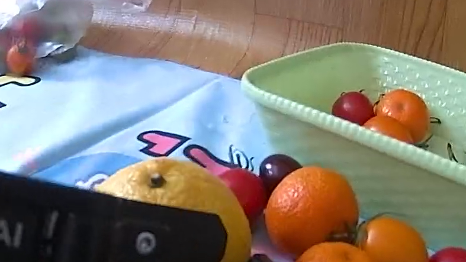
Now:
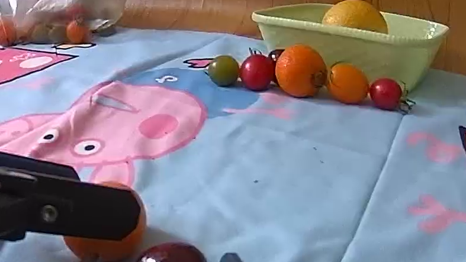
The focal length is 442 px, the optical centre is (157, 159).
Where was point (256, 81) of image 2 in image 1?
hidden
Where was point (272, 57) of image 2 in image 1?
[266, 171]
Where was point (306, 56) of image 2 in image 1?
[324, 198]
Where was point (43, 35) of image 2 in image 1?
out of view
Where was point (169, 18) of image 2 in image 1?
[149, 40]
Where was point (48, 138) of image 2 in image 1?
out of view
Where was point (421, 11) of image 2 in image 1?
out of view
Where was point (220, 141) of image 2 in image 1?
out of view
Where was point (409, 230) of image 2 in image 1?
out of view
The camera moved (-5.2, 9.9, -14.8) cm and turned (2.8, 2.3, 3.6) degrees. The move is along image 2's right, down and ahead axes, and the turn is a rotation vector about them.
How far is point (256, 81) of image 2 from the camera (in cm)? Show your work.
In image 1: hidden, so can't triangulate
Depth by eye ≈ 34.6 cm
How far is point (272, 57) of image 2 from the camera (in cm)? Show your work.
In image 1: (266, 171)
Lens distortion: too large to triangulate
Depth by eye ≈ 36.1 cm
